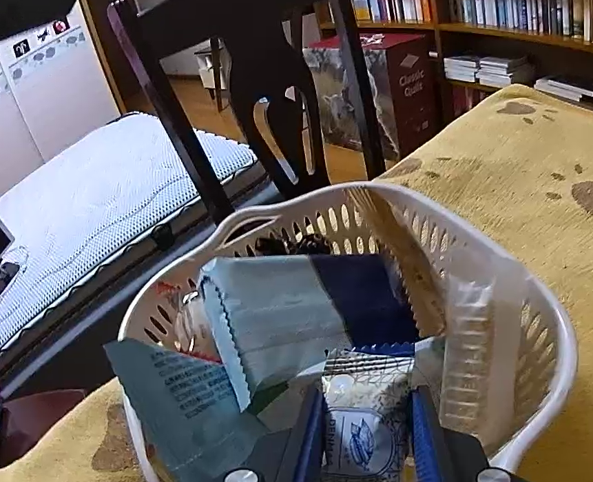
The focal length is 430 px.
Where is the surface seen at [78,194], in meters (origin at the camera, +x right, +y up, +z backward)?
(-0.921, 0.212, -1.607)

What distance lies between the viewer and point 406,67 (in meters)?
1.673

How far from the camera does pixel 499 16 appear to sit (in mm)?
1403

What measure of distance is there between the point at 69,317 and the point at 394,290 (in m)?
1.173

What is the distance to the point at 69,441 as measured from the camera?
0.213 metres

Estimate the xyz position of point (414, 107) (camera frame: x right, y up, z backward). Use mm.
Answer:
(504, 604, -1781)

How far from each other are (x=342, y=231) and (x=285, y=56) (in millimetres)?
548

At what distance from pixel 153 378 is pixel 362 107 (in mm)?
763

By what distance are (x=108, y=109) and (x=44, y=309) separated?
3095 millimetres

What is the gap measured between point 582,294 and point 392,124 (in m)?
1.676

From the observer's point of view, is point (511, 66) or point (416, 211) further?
point (511, 66)

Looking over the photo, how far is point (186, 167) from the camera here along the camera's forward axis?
2.150 feet

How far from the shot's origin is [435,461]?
0.256 ft

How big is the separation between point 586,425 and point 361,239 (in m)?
0.158

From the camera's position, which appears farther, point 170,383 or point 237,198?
point 237,198

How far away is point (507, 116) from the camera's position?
0.371m

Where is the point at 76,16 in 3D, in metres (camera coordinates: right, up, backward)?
(-2.066, 2.055, -3.089)

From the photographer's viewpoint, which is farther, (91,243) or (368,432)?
(91,243)

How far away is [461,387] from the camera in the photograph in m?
0.133

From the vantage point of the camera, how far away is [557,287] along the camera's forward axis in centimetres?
22.1

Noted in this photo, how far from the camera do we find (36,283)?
1.169 m

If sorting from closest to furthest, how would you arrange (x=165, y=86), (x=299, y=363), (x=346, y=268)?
1. (x=299, y=363)
2. (x=346, y=268)
3. (x=165, y=86)

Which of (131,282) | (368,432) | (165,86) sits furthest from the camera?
(131,282)
